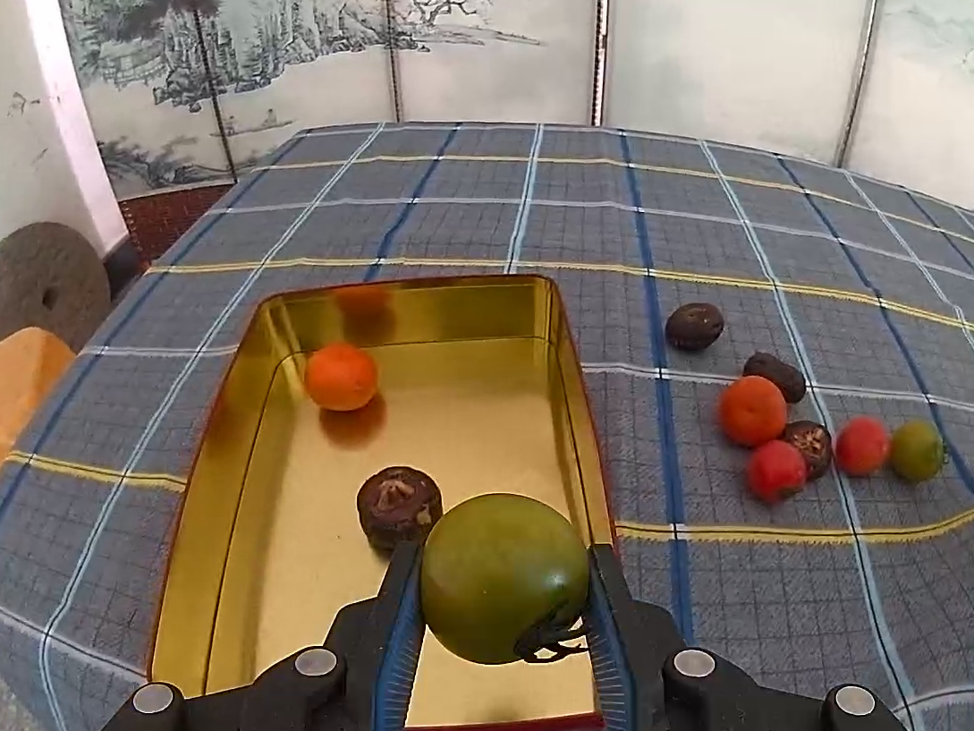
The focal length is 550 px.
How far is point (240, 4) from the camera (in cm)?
90.6
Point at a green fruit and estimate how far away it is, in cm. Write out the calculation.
Pixel: (506, 565)
Opposite edges: (421, 578), (588, 578)
Size in the image = 588 - 421 = 167 px
Real size ≈ 3.4 cm
Depth = focal length · real size / size in the image = 550 · 3.4 / 167 = 11.2 cm
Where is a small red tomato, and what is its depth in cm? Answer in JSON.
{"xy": [774, 469], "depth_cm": 24.5}
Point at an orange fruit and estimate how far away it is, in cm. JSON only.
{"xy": [749, 408], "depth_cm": 26.8}
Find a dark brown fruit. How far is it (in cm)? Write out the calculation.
Pixel: (397, 505)
Opposite edges: (359, 518), (439, 492)
Size in the image = √((439 - 359)² + (518 - 492)²) = 84 px
Real size ≈ 3.8 cm
Depth = focal length · real size / size in the image = 550 · 3.8 / 84 = 24.9 cm
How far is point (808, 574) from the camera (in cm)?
23.0
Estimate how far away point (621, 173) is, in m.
0.525
